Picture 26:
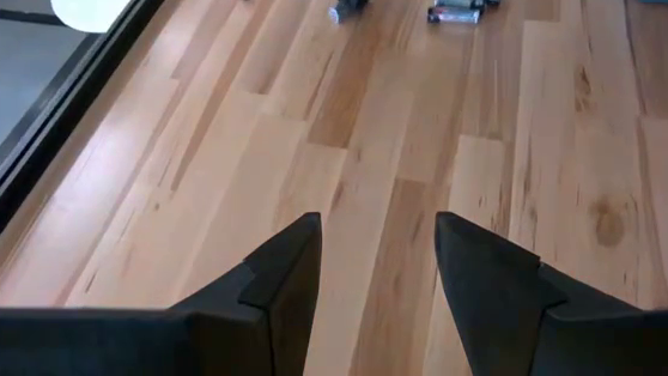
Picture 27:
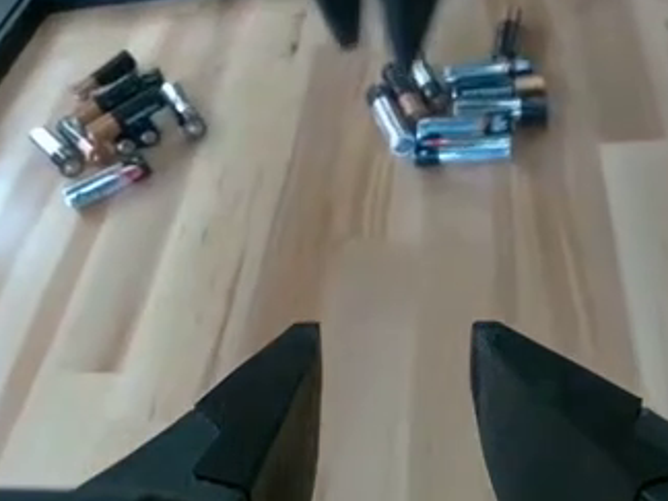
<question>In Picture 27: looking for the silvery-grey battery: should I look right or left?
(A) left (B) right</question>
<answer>(A)</answer>
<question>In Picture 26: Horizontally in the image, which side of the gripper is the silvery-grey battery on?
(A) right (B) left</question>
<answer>(A)</answer>
